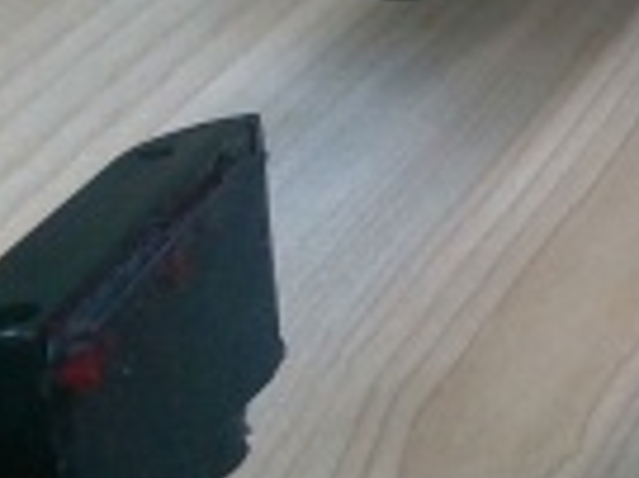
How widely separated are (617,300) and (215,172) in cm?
9.3

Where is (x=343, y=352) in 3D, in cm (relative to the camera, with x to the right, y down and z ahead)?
(0.4, 1.7, 16.1)

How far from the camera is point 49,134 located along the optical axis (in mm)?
184

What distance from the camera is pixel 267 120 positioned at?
18.5cm

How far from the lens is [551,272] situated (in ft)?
0.548

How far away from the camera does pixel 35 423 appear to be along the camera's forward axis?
0.071m

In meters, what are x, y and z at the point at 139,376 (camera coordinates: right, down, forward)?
(-0.012, 0.009, 0.079)

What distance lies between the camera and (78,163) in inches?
7.13

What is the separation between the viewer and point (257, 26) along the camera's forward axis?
0.645 ft

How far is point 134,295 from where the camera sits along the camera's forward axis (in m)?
0.078

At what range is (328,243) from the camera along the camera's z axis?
0.563ft

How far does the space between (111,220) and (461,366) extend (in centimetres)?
8.6

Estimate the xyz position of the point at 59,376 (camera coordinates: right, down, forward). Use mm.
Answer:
(-15, 8, 71)

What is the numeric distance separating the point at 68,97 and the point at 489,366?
0.086m

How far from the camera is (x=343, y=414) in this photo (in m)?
0.156
